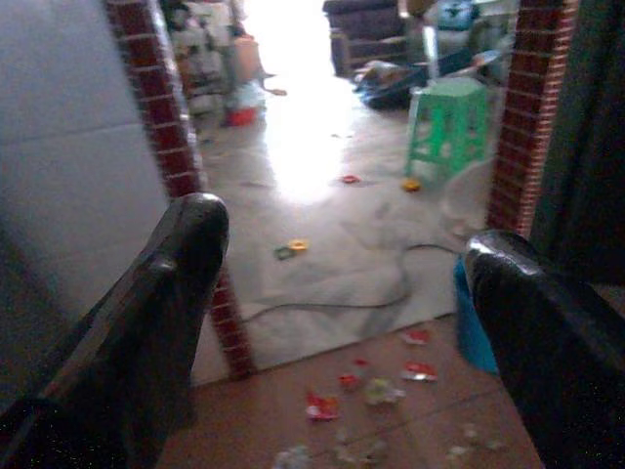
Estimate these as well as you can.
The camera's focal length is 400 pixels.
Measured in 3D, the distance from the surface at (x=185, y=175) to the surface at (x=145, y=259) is 28.9 inches.
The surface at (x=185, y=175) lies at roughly 30.2 inches from the camera.
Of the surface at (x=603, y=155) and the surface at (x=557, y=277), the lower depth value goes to the surface at (x=557, y=277).
